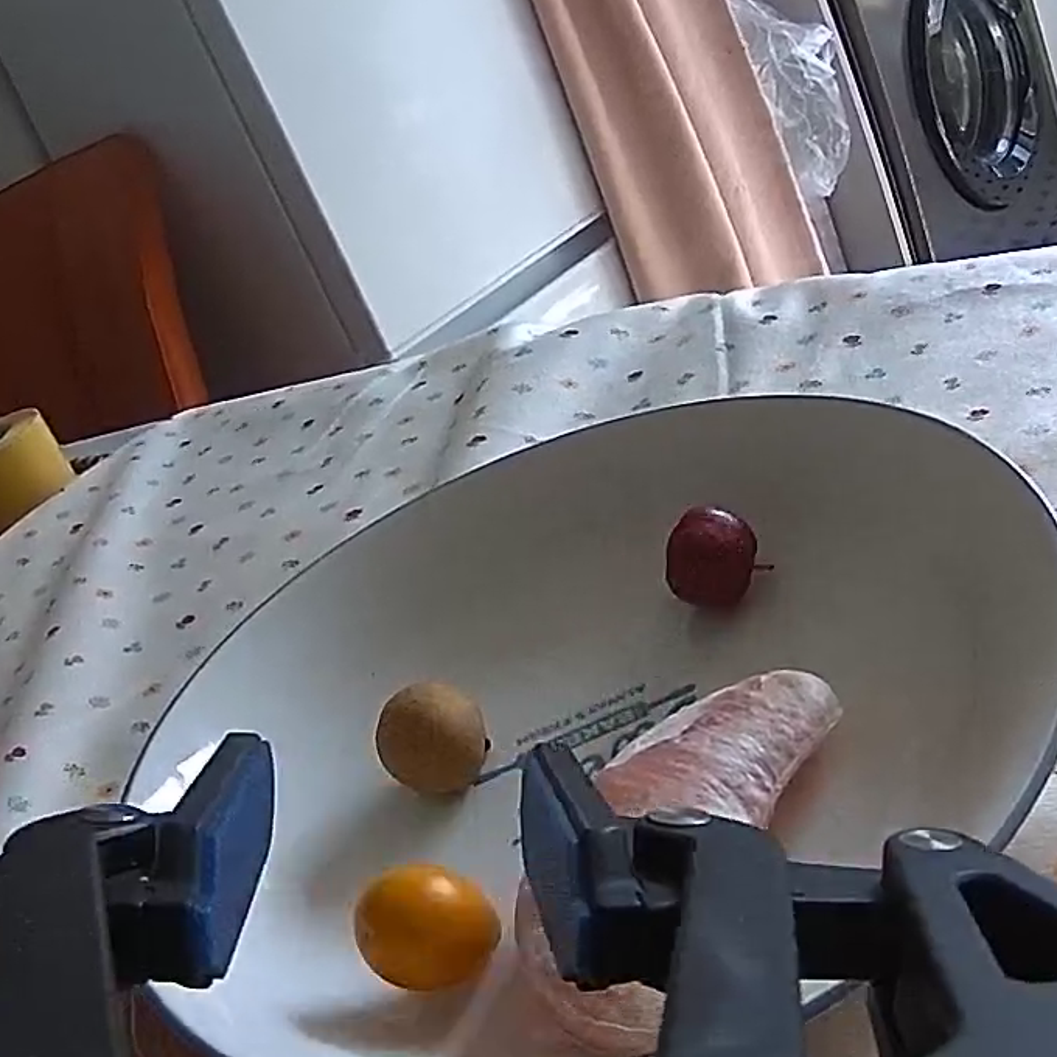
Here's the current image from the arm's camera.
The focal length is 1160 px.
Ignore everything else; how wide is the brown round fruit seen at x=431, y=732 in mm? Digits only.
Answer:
25
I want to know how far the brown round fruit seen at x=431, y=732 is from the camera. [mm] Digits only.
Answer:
250
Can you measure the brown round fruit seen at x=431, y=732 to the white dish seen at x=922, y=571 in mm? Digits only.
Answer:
111
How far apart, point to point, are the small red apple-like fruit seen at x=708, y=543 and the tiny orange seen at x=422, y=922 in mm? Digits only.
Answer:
114
